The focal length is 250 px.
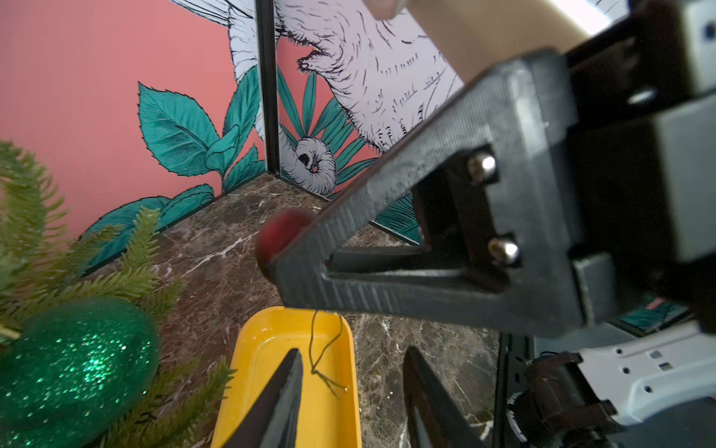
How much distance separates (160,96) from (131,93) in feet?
0.16

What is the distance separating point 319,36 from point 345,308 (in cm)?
64.8

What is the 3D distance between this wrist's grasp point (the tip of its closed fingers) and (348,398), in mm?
300

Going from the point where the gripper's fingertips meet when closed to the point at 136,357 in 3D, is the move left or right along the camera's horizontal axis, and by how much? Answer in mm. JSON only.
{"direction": "left", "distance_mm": 98}

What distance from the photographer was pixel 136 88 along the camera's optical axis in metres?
0.45

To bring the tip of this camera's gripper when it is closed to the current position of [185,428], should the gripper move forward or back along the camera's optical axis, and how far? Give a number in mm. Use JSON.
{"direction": "forward", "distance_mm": 42}

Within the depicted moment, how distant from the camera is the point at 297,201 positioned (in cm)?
70.9

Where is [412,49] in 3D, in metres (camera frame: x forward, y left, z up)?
(0.487, -0.118, 0.305)

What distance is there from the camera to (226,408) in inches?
12.65

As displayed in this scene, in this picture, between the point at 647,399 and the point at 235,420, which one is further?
the point at 235,420

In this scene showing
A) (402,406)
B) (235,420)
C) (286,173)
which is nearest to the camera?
(235,420)

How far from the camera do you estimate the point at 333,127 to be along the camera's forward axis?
0.67 meters

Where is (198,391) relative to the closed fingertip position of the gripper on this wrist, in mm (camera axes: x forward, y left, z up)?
(45, 86, -41)

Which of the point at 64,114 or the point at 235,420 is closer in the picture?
the point at 235,420

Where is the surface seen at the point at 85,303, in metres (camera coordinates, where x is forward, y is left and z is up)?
(0.115, 0.123, -0.037)

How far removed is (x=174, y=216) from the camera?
60.0 centimetres

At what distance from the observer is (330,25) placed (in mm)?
545

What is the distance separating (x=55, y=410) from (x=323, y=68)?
0.65 metres

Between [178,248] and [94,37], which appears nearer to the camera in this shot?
[94,37]

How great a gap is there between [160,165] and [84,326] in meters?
0.54

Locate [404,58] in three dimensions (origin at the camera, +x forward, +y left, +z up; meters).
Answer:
(0.502, -0.106, 0.297)

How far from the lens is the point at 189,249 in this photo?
0.54 meters

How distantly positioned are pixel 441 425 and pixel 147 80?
0.64m

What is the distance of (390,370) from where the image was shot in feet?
1.35

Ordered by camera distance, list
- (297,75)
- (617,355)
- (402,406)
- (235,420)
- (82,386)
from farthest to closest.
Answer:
(297,75) > (402,406) > (235,420) > (617,355) > (82,386)

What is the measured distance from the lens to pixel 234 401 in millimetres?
336

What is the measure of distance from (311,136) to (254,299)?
443mm
